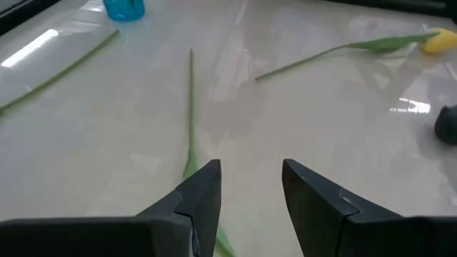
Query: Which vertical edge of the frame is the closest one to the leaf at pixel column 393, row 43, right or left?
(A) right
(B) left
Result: A
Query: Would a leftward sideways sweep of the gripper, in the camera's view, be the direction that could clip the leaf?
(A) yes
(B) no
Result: B
